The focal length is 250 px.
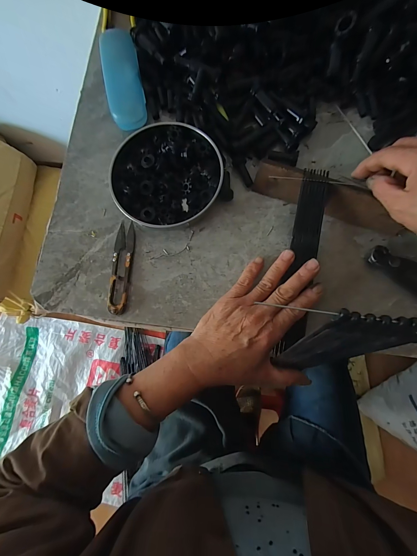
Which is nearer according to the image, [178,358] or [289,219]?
[178,358]

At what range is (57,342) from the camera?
1.086 m

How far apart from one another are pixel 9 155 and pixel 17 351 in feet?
2.590

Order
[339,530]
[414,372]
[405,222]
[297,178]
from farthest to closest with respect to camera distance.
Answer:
[414,372] > [297,178] > [405,222] > [339,530]

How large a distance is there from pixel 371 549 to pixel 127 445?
0.658 ft

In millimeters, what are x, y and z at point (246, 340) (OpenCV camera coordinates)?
(39, 64, 258)

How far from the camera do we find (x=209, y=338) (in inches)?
10.61

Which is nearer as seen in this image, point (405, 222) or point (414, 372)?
point (405, 222)

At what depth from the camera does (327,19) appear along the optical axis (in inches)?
13.03

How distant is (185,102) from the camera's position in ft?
1.146

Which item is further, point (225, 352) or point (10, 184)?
point (10, 184)

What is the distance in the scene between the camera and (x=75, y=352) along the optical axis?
107.4 cm

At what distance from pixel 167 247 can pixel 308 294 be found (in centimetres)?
17.8

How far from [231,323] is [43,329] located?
113.0cm

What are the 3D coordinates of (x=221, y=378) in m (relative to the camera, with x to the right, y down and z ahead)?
(0.014, 0.102, 0.257)

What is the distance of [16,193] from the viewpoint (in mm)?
942

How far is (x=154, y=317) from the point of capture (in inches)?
12.11

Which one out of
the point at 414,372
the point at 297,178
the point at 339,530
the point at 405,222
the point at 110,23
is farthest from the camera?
the point at 414,372

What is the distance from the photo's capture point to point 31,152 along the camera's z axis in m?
1.100

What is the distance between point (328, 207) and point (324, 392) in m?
0.357

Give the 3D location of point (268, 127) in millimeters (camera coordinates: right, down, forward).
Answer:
(80, -203, 341)

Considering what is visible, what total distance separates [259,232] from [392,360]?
97.8 centimetres

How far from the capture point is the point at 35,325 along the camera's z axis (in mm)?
1093
